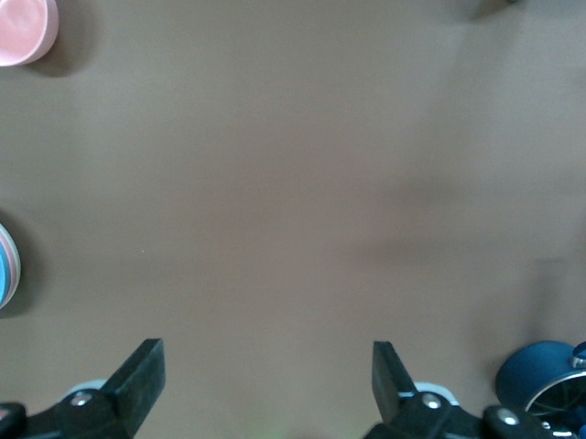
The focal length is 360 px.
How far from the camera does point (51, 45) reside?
0.45 m

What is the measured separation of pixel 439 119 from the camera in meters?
0.48

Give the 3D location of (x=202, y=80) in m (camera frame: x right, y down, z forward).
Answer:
(-0.124, -0.189, 0.473)

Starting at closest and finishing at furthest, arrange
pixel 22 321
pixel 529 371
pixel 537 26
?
pixel 537 26, pixel 529 371, pixel 22 321

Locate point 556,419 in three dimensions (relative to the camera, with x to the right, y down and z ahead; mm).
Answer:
(392, 299, 529)

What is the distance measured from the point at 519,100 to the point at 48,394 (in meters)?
0.89

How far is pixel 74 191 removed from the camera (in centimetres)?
51.9

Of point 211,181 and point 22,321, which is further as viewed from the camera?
point 22,321

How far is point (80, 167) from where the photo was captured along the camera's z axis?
0.51 metres

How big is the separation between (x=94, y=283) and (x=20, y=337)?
176mm

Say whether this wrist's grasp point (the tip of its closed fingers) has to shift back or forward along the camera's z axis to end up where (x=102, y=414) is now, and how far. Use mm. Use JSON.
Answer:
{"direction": "back", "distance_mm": 63}

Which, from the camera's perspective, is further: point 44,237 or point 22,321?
point 22,321

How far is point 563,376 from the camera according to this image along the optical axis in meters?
0.50

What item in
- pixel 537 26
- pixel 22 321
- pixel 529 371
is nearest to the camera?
pixel 537 26

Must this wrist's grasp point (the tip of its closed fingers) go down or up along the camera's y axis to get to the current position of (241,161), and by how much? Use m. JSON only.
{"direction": "up", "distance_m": 0.144}

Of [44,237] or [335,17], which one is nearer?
[335,17]

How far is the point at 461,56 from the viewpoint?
46.1 cm

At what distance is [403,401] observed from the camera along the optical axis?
112 mm

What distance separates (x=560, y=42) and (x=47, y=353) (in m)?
0.90

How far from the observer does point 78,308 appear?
0.57 meters

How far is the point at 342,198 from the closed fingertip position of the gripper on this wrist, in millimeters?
370

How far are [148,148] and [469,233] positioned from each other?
1.588 feet

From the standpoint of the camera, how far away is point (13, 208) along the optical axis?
0.53 metres

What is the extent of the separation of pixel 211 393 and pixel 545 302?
0.57 m

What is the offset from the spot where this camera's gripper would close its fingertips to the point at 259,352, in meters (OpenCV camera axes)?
(-0.049, 0.160, 0.426)

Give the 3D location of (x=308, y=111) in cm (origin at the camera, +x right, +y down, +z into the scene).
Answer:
(1.7, -15.0, 48.2)

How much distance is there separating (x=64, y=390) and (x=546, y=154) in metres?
0.86
